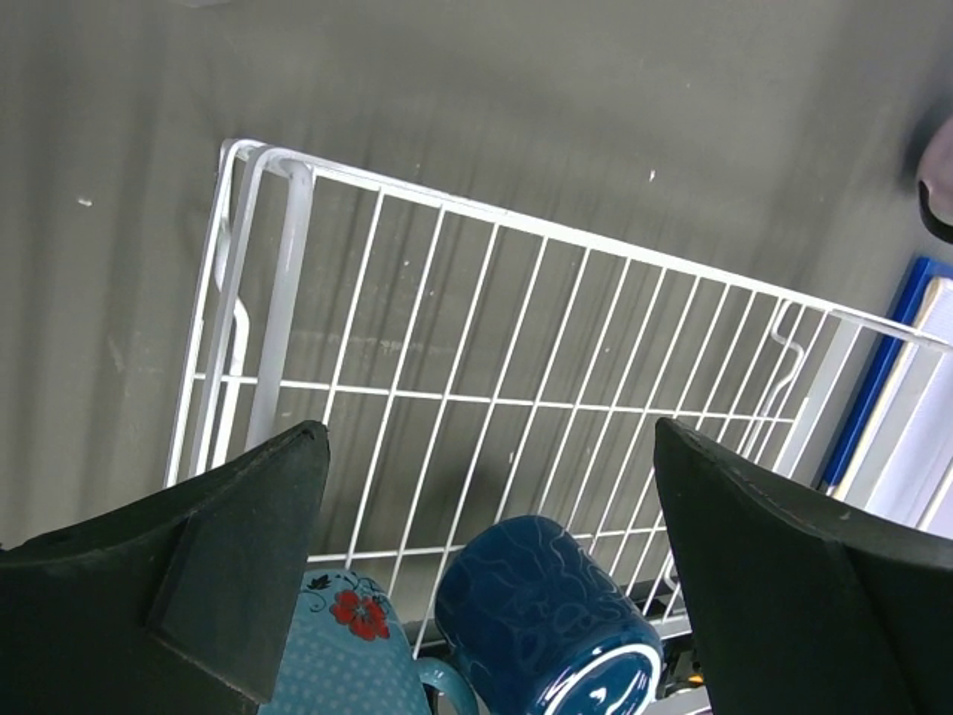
Going by the image alone, is the light teal mug at (349, 662) on the right or the left of the navy mug at (547, 639)?
A) right B) left
B)
Which way — left or right — should the gripper slide to avoid the red flower?
A) right B) left
A)
